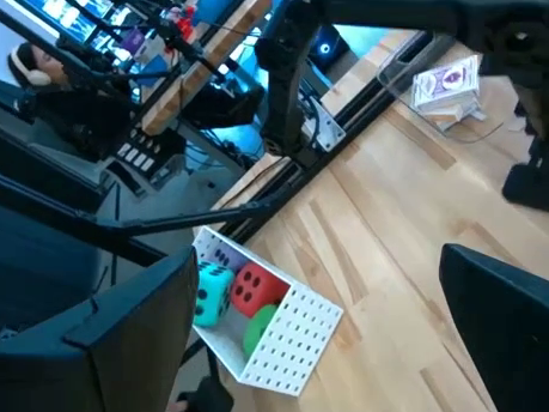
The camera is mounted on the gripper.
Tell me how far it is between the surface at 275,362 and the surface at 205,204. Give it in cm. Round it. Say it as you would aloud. two hundred sixteen centimetres
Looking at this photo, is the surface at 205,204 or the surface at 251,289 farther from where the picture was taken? the surface at 205,204
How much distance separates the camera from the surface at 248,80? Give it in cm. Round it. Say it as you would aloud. one hundred seventy-nine centimetres
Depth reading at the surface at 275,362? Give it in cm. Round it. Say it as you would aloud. fifty-two centimetres
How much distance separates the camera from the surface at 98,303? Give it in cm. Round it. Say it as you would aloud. seven centimetres
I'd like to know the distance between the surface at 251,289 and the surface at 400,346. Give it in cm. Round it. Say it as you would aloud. twenty-three centimetres
